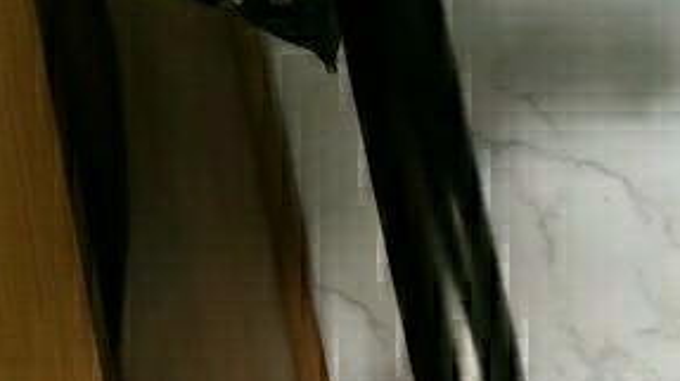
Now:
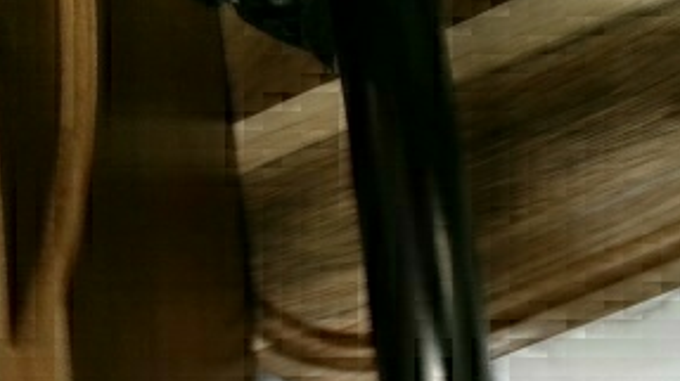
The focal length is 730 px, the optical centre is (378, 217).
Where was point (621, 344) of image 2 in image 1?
out of view
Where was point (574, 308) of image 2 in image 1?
out of view
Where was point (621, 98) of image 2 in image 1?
out of view
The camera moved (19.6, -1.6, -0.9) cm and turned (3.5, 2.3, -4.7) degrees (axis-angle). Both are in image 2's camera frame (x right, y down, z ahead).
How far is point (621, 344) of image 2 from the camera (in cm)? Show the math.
Same point in image 1: out of view, so can't triangulate
Depth ~ 20.1 cm
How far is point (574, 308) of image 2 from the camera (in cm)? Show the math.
Same point in image 1: out of view, so can't triangulate
Depth ~ 19.6 cm
